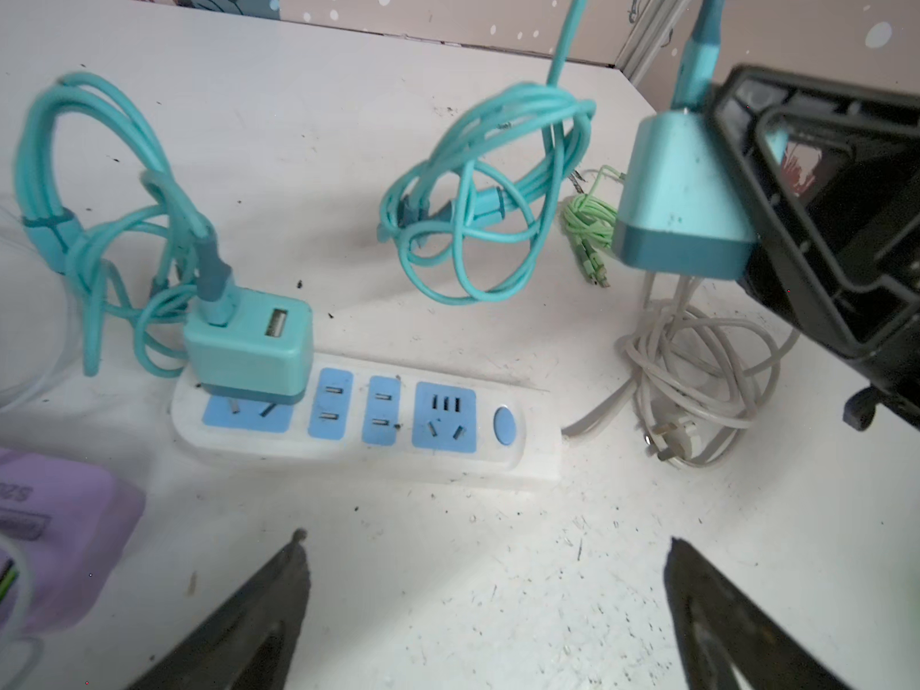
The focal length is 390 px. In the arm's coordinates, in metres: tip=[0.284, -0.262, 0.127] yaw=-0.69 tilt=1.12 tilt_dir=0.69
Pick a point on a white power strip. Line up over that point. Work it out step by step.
White power strip: at (518, 466)
Spot straight below the gripper: (395, 591)
Offset right in the picture ≈ 0.053 m
Offset up in the picture ≈ 0.053 m
Picture right, in the arm's axes = (cos(yaw), sin(yaw)) = (cos(-0.69), sin(-0.69)) = (0.771, -0.637)
Picture up, in the arm's axes = (-sin(yaw), cos(yaw)) = (0.637, 0.771)
Move = offset right · picture right + offset up · picture up = 0.053 · (0.771, -0.637) + 0.053 · (0.637, 0.771) = (0.075, 0.007) m
Target = tip + move = (0.284, -0.262) + (0.075, 0.007) = (0.359, -0.255) m
Distance to move = √(0.075² + 0.007²) = 0.075 m
Lined up before the move (within 0.02 m)? 0.075 ≥ 0.02, so no
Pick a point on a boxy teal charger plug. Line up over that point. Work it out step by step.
Boxy teal charger plug: at (246, 329)
Spot straight below the gripper: (395, 591)
Offset right in the picture ≈ -0.078 m
Offset up in the picture ≈ 0.071 m
Picture right, in the arm's axes = (cos(yaw), sin(yaw)) = (cos(-0.69), sin(-0.69)) = (0.771, -0.637)
Picture up, in the arm's axes = (-sin(yaw), cos(yaw)) = (0.637, 0.771)
Move = offset right · picture right + offset up · picture up = -0.078 · (0.771, -0.637) + 0.071 · (0.637, 0.771) = (-0.015, 0.104) m
Target = tip + move = (0.284, -0.262) + (-0.015, 0.104) = (0.269, -0.158) m
Distance to move = √((-0.015)² + 0.104²) = 0.105 m
Lined up before the move (within 0.02 m)? 0.105 ≥ 0.02, so no
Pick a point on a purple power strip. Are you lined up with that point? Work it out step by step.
Purple power strip: at (62, 506)
Spot straight below the gripper: (395, 591)
Offset right in the picture ≈ -0.125 m
Offset up in the picture ≈ 0.019 m
Picture right, in the arm's axes = (cos(yaw), sin(yaw)) = (cos(-0.69), sin(-0.69)) = (0.771, -0.637)
Picture up, in the arm's axes = (-sin(yaw), cos(yaw)) = (0.637, 0.771)
Move = offset right · picture right + offset up · picture up = -0.125 · (0.771, -0.637) + 0.019 · (0.637, 0.771) = (-0.084, 0.094) m
Target = tip + move = (0.284, -0.262) + (-0.084, 0.094) = (0.200, -0.168) m
Distance to move = √((-0.084)² + 0.094²) = 0.126 m
Lined up (within 0.02 m)? 0.126 ≥ 0.02, so no
